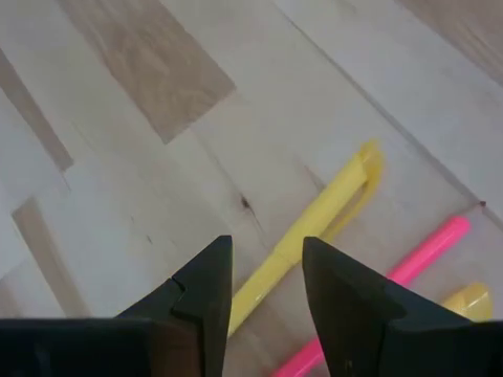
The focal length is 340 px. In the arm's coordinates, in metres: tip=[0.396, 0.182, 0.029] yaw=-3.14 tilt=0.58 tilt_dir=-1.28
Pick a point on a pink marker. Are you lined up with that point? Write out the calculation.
Pink marker: at (421, 256)
Spot straight below the gripper: (277, 251)
Error right in the image ≈ 0.059 m
Error up in the image ≈ -0.002 m
Image right, in the arm's axes = (cos(yaw), sin(yaw)) = (cos(-3.14), sin(-3.14)) = (-1.000, -0.002)
Image up, in the arm's axes = (-sin(yaw), cos(yaw)) = (0.002, -1.000)
Move = error right × image right + error up × image up = 0.059 × (-1.000, -0.002) + (-0.002) × (0.002, -1.000) = (-0.059, 0.002) m
New position = tip + move = (0.396, 0.182) + (-0.059, 0.002) = (0.337, 0.184) m
Distance to move = √((-0.059)² + 0.002²) = 0.059 m
Lined up (within 0.02 m)? 0.059 ≥ 0.02, so no
